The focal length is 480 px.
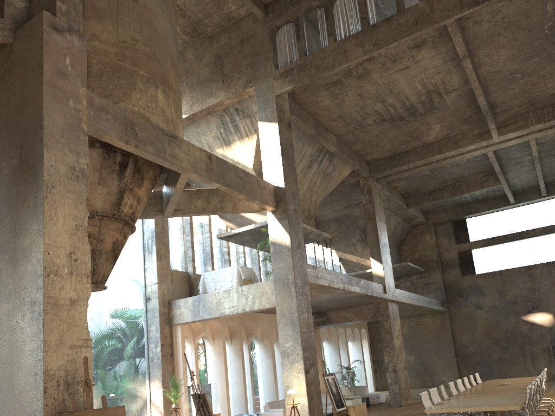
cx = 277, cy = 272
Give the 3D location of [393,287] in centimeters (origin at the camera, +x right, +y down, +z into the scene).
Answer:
(456, 61, 1868)

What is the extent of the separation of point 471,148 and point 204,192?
34.4ft

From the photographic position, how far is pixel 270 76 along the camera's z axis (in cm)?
1270

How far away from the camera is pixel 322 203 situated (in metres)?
21.5

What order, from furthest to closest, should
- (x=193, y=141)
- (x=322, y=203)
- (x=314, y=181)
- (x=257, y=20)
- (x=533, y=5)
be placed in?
(x=322, y=203) → (x=314, y=181) → (x=193, y=141) → (x=257, y=20) → (x=533, y=5)

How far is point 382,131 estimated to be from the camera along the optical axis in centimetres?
1633

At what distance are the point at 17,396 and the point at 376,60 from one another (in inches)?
447

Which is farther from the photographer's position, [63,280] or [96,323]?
[96,323]

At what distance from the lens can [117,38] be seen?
859 centimetres

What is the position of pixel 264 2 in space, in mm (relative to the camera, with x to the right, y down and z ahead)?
(-348, -7374, 13004)

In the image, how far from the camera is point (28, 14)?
21.5ft

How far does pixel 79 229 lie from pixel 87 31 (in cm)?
452

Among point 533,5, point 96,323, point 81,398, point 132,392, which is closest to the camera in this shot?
point 81,398

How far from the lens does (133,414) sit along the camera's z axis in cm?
4794

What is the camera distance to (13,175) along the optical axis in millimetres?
5915

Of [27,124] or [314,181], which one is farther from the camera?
[314,181]

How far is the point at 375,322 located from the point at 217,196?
1775 centimetres

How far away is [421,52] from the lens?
40.2 ft

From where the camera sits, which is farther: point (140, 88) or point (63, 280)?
point (140, 88)

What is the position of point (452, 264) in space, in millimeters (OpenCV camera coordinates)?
(9526, -452, 25877)

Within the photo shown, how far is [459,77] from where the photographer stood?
1357cm

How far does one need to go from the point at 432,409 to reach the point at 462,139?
1165 cm

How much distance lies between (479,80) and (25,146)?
12152 mm
